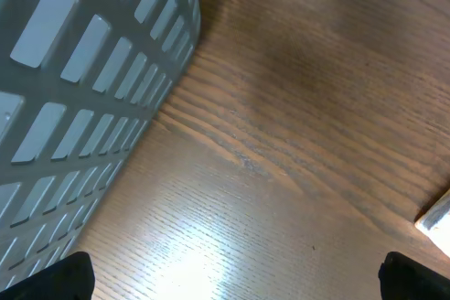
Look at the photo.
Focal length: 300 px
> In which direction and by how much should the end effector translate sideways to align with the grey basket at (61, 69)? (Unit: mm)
Left by 66 millimeters
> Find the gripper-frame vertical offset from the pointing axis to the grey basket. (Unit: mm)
Up by 55 millimeters
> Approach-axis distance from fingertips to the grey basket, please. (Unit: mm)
About 49 millimeters
